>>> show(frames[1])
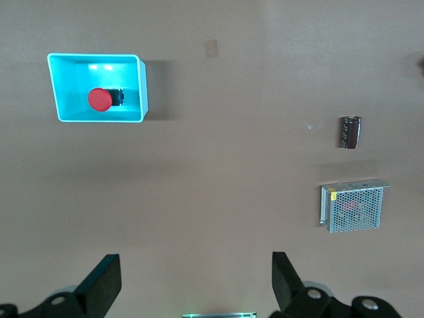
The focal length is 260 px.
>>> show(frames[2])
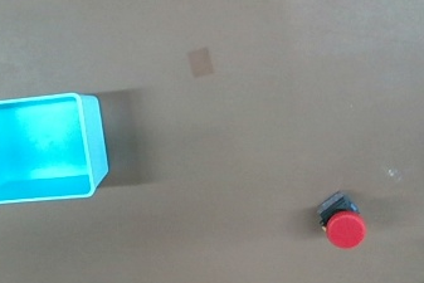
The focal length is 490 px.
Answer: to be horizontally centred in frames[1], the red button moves right.
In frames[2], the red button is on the right.
